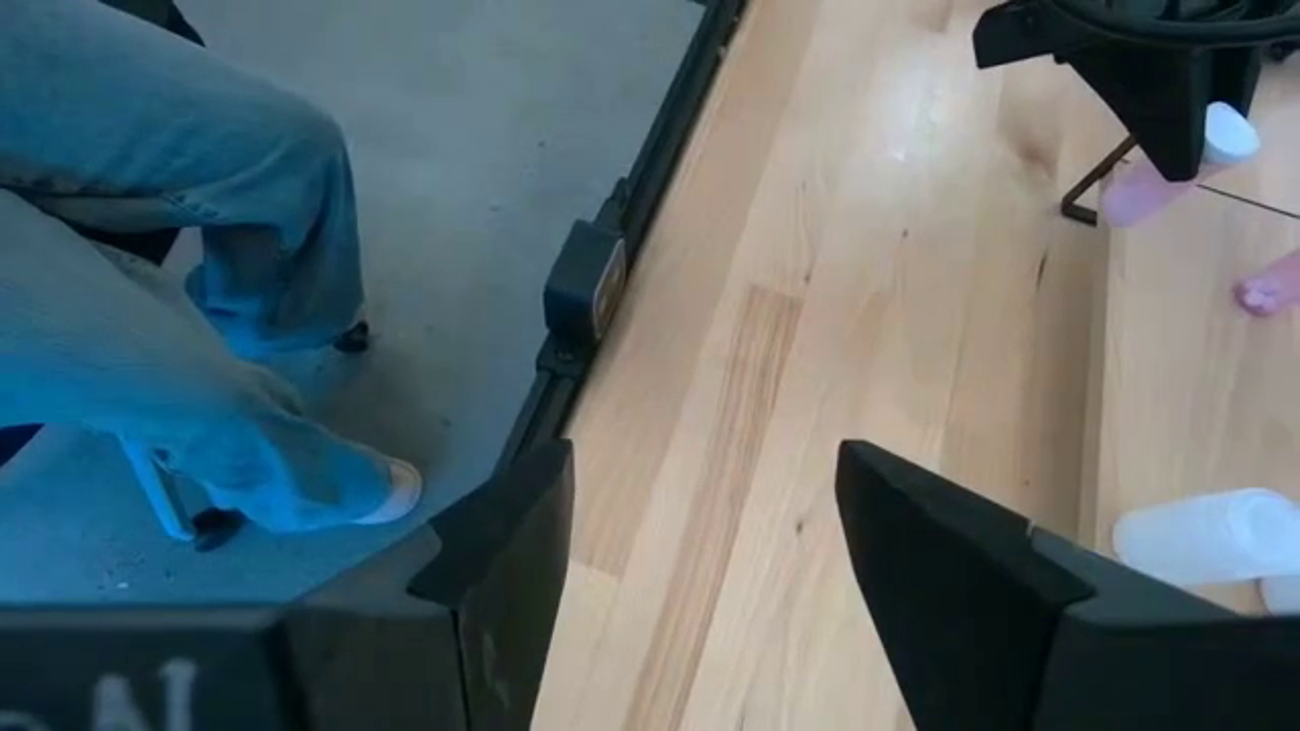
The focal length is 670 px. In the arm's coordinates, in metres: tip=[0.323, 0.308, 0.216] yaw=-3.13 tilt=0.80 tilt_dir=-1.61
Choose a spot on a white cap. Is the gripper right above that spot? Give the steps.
White cap: at (1229, 130)
Going straight down, the gripper lands at: (640, 610)
Gap right in the image ≈ 0.242 m
Gap up in the image ≈ 0.181 m
Image right, in the arm's axes = (cos(yaw), sin(yaw)) = (cos(-3.13), sin(-3.13)) = (-1.000, -0.012)
Image up, in the arm's axes = (-sin(yaw), cos(yaw)) = (0.012, -1.000)
Move = gap right × image right + gap up × image up = 0.242 × (-1.000, -0.012) + 0.181 × (0.012, -1.000) = (-0.240, -0.184) m
Target = tip + move = (0.323, 0.308) + (-0.240, -0.184) = (0.083, 0.124) m
Length of the move = √((-0.240)² + (-0.184)²) = 0.302 m
Lined up (within 0.02 m)? 0.302 ≥ 0.02, so no
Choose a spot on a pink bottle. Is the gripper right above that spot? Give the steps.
Pink bottle: at (1140, 191)
Going straight down, the gripper lands at: (640, 610)
Gap right in the image ≈ 0.235 m
Gap up in the image ≈ 0.183 m
Image right, in the arm's axes = (cos(yaw), sin(yaw)) = (cos(-3.13), sin(-3.13)) = (-1.000, -0.012)
Image up, in the arm's axes = (-sin(yaw), cos(yaw)) = (0.012, -1.000)
Move = gap right × image right + gap up × image up = 0.235 × (-1.000, -0.012) + 0.183 × (0.012, -1.000) = (-0.233, -0.186) m
Target = tip + move = (0.323, 0.308) + (-0.233, -0.186) = (0.090, 0.122) m
Length of the move = √((-0.233)² + (-0.186)²) = 0.298 m
Lined up (within 0.02 m)? 0.298 ≥ 0.02, so no
